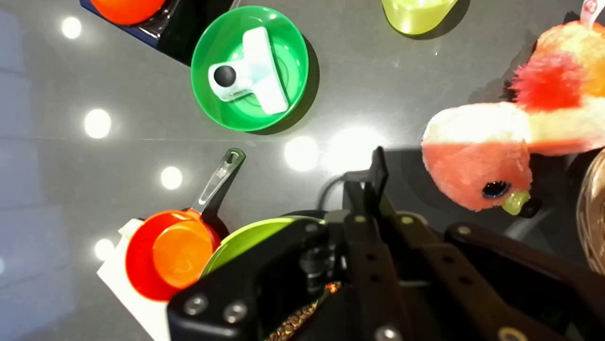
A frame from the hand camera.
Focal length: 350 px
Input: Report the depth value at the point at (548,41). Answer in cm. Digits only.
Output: 28.3
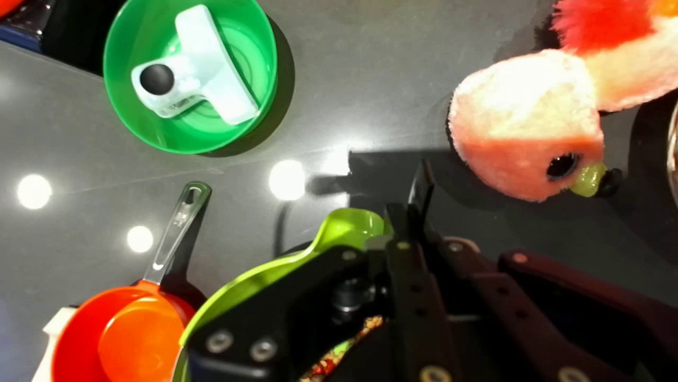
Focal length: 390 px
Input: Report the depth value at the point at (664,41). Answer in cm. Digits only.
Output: 20.7
